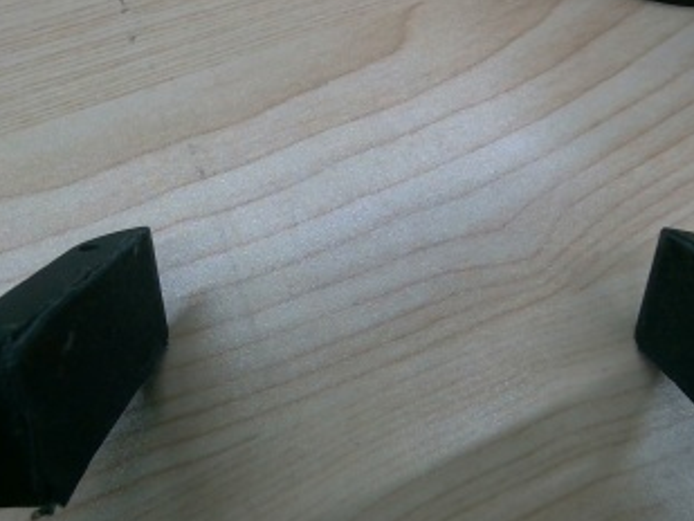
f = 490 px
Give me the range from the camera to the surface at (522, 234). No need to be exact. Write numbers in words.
Ten centimetres
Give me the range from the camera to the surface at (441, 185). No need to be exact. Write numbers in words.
Eleven centimetres
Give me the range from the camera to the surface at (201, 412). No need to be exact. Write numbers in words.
Nine centimetres
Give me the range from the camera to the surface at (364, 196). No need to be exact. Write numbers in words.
Eleven centimetres
